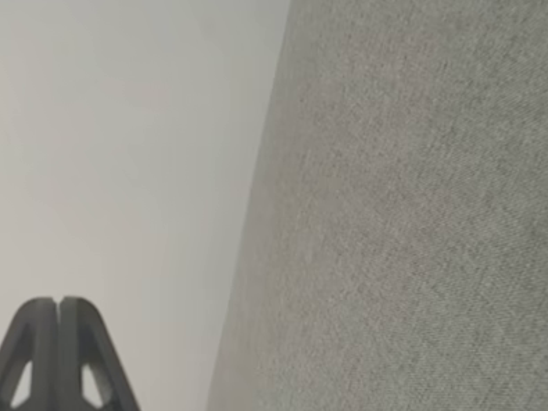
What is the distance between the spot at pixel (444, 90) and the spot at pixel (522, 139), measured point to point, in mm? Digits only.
33

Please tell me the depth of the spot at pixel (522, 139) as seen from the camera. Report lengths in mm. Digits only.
193

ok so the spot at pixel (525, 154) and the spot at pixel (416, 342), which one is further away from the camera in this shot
spot at pixel (416, 342)

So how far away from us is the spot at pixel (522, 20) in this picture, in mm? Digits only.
196

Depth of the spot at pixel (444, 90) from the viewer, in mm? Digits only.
219

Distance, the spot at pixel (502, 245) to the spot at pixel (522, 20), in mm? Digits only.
55

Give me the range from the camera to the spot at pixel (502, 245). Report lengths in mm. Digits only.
196

